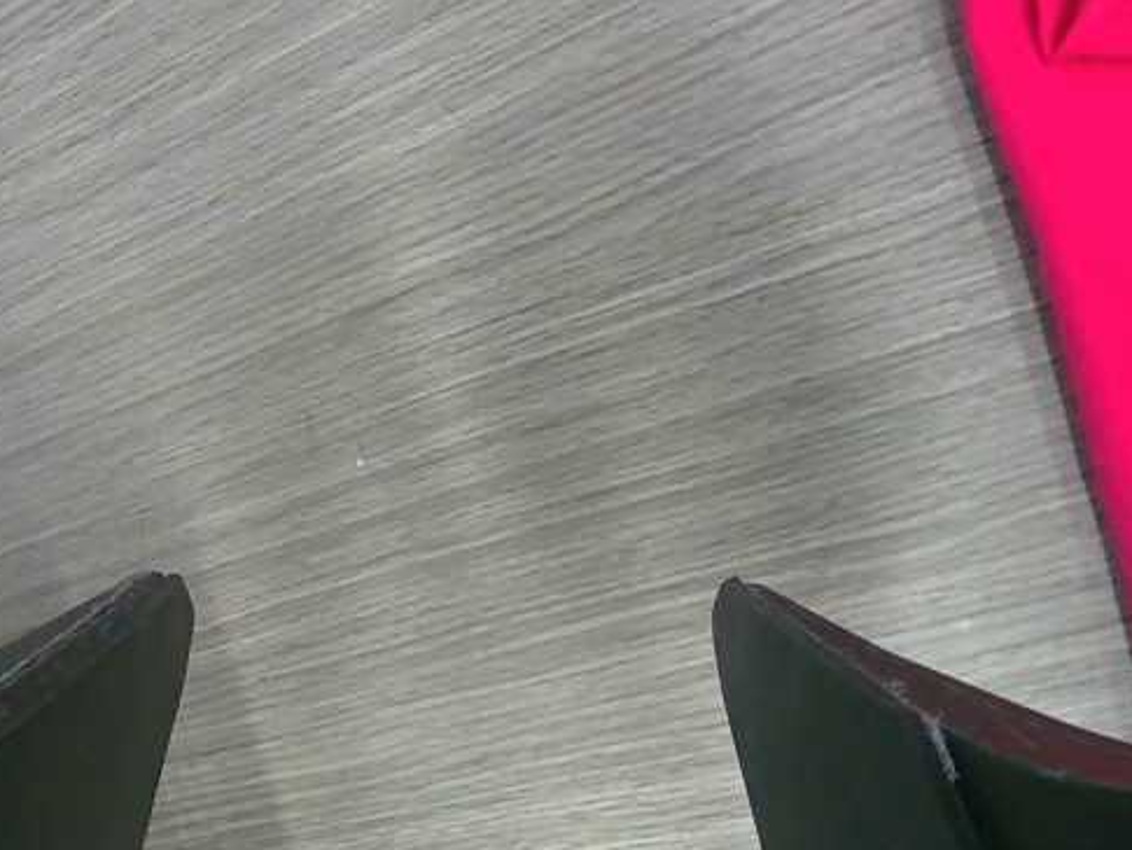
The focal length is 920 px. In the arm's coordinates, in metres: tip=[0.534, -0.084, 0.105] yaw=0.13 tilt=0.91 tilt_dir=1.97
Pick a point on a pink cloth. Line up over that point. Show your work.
Pink cloth: at (1088, 15)
Spot straight below the gripper: (565, 556)
Error right in the picture: about 0.107 m
Error up in the picture: about 0.106 m
Picture right, in the arm's axes = (cos(yaw), sin(yaw)) = (cos(0.13), sin(0.13)) = (0.992, 0.130)
Picture up, in the arm's axes = (-sin(yaw), cos(yaw)) = (-0.130, 0.992)
Move = error right * picture right + error up * picture up = 0.107 * (0.992, 0.130) + 0.106 * (-0.130, 0.992) = (0.092, 0.119) m
New position = tip + move = (0.534, -0.084) + (0.092, 0.119) = (0.626, 0.035) m
Length of the move = sqrt(0.092^2 + 0.119^2) = 0.150 m
Already lined up (within 0.02 m)? 0.150 >= 0.02, so no
